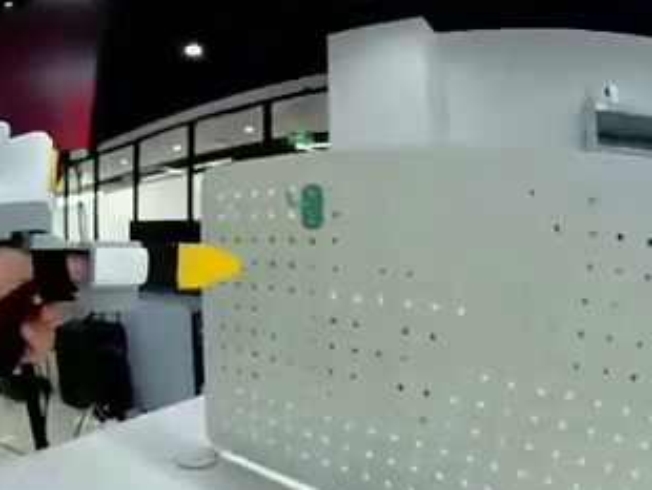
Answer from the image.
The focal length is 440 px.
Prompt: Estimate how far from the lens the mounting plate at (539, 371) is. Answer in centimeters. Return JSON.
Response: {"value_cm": 32.3}

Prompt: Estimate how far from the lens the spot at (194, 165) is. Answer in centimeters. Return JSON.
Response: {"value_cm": 473.9}

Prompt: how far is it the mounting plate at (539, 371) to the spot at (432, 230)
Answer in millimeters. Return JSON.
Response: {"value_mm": 147}

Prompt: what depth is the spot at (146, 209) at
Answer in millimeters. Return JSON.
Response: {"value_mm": 5086}

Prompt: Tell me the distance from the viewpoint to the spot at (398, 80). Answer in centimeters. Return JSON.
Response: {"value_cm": 273.9}

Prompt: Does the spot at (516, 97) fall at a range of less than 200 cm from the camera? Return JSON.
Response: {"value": false}

